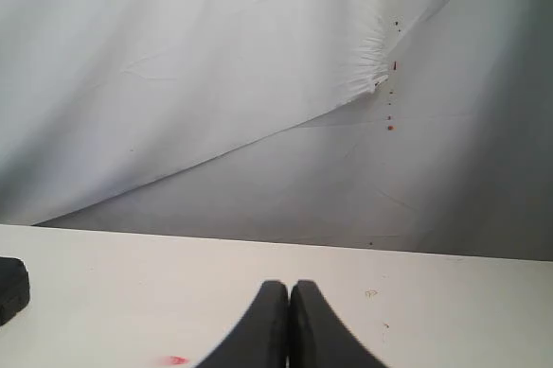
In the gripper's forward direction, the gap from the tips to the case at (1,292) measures 0.31 metres.
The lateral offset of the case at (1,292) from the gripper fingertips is 0.28 metres to the left.
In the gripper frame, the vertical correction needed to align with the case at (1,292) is 0.17 metres down.
